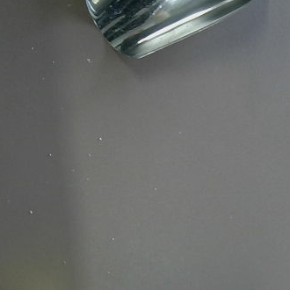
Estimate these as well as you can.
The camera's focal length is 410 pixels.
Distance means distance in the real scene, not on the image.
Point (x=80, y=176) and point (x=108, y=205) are 0.034 meters apart.
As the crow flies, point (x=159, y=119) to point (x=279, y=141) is 0.103 meters.
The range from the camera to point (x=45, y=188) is 0.346 meters.
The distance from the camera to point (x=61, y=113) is 0.335 meters.
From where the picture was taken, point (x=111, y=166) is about 0.341 meters away.
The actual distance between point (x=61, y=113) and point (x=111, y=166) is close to 0.059 meters.
